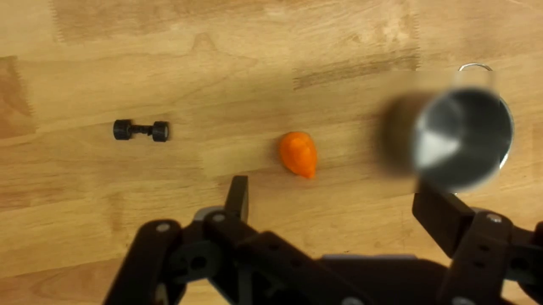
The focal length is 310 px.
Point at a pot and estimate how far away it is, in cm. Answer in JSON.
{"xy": [466, 136], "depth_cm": 33.3}
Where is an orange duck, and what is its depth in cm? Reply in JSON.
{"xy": [298, 153], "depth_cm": 30.2}
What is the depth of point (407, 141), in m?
0.284
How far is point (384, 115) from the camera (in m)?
0.337
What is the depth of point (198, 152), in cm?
33.6
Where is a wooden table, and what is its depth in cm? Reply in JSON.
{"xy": [238, 85], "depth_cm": 32.2}
